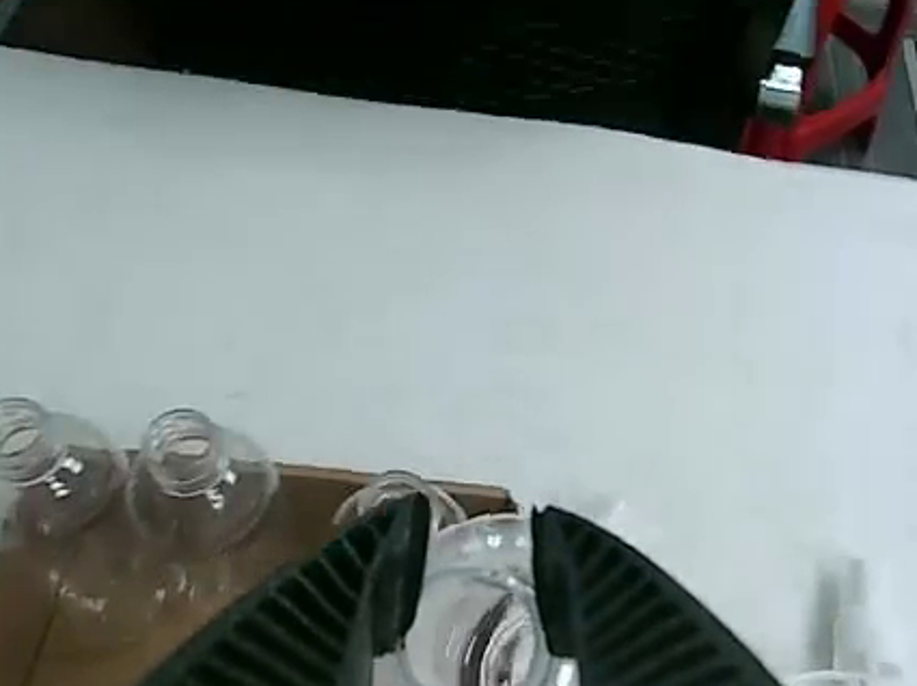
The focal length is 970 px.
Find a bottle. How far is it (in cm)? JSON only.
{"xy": [203, 484], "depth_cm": 25.2}
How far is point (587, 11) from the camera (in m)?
0.617
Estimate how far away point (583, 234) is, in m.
0.447
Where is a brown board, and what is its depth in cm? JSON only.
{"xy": [26, 682], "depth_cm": 31.4}
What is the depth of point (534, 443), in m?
0.385
